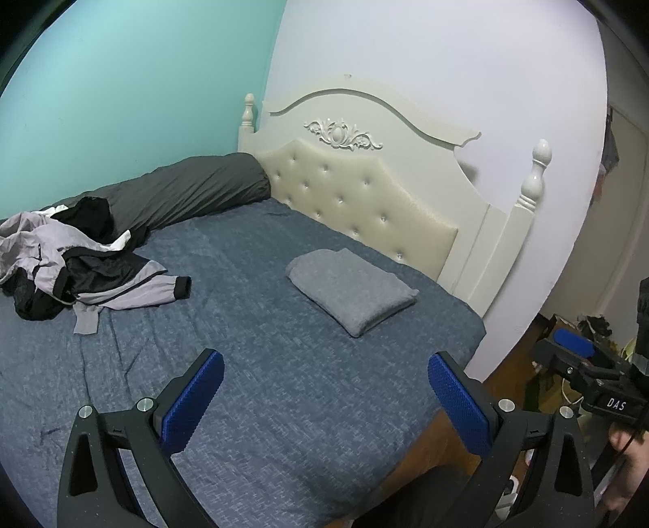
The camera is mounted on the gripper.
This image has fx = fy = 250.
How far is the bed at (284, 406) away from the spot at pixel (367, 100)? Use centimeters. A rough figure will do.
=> Around 88 centimeters, point to point.
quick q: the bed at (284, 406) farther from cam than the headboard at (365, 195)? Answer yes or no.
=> no
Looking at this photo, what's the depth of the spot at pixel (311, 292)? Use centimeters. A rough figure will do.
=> About 64 centimeters.
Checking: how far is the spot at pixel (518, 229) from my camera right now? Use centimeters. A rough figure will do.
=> About 51 centimeters from the camera.
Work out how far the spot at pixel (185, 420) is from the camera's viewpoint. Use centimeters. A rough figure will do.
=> Somewhere near 7 centimeters.
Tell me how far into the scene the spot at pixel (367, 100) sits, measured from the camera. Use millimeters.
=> That's 672 millimeters.
